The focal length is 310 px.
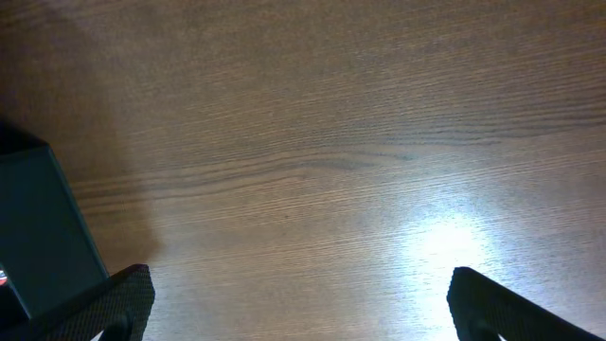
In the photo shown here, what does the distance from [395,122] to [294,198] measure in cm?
11.4

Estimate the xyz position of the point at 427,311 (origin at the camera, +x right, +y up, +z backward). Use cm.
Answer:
(13.6, -15.1, -32.5)

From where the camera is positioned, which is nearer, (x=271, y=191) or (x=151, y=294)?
(x=151, y=294)

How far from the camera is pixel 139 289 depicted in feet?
0.29

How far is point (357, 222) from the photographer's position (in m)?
0.30

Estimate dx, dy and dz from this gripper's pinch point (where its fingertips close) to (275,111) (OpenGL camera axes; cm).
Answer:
(-2.2, 8.6, -17.4)

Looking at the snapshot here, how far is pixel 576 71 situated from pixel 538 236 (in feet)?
0.50

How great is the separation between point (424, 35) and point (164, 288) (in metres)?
0.35

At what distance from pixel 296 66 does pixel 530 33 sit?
189 millimetres

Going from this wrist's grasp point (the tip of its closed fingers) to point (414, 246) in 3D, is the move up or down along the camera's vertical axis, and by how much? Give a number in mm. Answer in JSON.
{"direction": "down", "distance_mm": 42}

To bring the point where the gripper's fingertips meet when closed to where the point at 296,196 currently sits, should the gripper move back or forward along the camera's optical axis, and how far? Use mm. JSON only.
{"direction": "forward", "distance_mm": 197}

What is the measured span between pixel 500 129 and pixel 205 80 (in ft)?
0.85

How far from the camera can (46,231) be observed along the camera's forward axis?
271mm

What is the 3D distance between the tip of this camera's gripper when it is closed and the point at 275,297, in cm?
25.5

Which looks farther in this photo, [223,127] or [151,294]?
[223,127]

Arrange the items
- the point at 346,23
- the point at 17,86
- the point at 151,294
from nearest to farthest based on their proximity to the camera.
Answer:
the point at 151,294, the point at 346,23, the point at 17,86

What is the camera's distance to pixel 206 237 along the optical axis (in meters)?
0.31

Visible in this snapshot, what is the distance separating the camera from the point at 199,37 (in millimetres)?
253

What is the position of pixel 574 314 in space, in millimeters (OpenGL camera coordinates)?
(287, -153, -320)

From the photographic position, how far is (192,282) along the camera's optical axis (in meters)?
0.33

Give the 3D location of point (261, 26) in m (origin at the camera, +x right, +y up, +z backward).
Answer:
(-0.031, 0.117, -0.249)

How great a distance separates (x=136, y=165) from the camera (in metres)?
0.29

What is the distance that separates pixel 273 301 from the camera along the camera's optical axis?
1.078ft

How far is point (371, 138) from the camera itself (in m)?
0.27

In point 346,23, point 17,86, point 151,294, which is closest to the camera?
point 151,294

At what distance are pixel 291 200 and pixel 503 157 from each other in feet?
0.64

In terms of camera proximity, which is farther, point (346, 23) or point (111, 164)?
point (111, 164)
